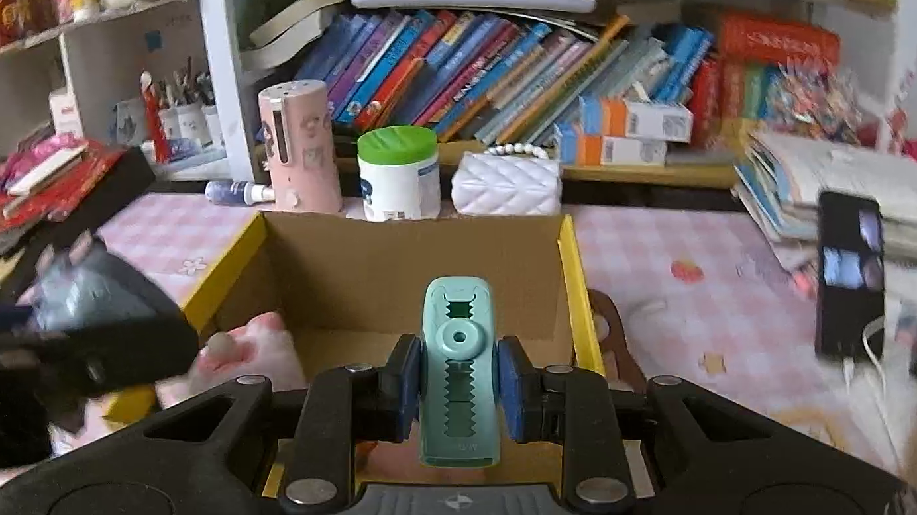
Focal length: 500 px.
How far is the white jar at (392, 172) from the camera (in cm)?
55.8
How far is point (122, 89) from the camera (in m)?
0.831
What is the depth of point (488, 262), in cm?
36.9
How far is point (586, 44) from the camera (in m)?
0.606
